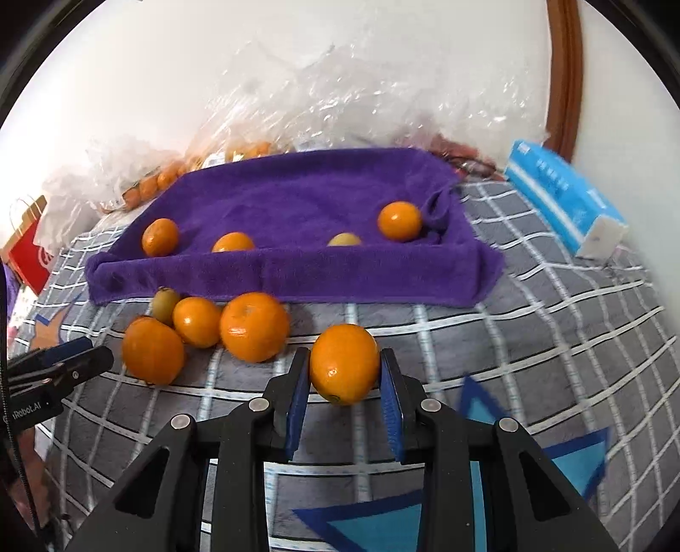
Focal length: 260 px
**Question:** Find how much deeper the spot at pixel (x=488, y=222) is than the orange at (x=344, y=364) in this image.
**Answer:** about 12.4cm

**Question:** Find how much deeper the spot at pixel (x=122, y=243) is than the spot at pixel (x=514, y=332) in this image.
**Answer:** about 6.4cm

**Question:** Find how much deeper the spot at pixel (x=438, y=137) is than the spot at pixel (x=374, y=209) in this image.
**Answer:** about 9.4cm

